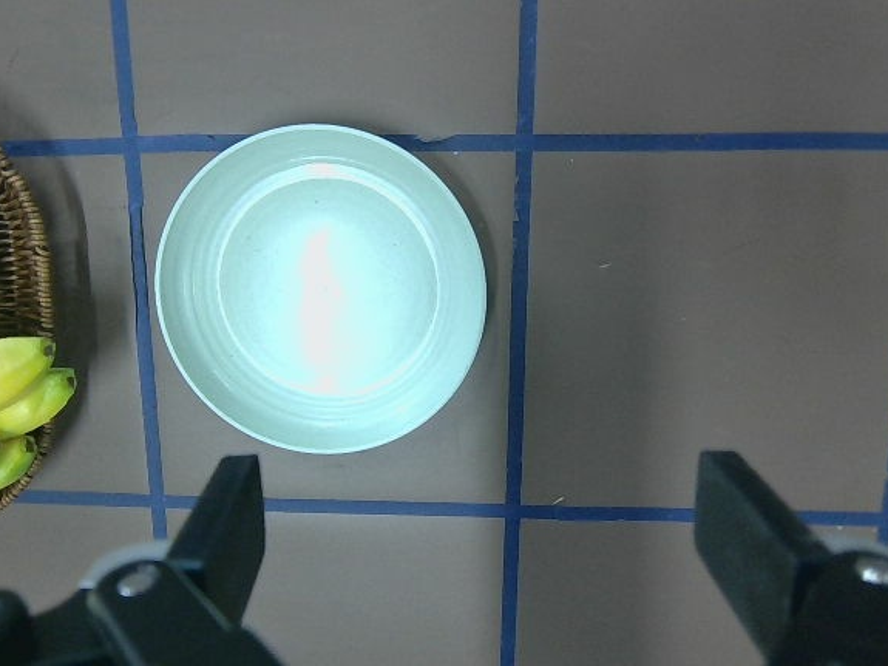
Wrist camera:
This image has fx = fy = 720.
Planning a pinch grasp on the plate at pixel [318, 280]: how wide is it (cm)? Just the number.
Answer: 19.5
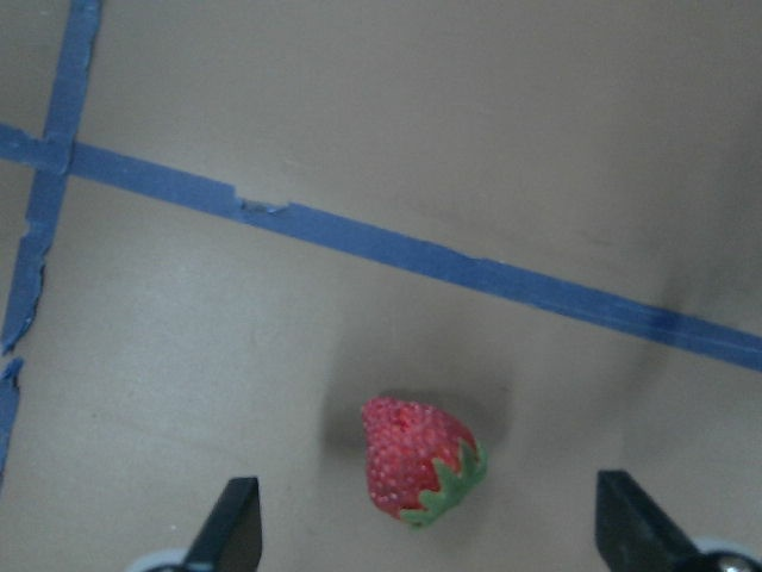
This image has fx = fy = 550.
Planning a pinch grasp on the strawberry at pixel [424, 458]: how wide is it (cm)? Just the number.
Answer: 3.1
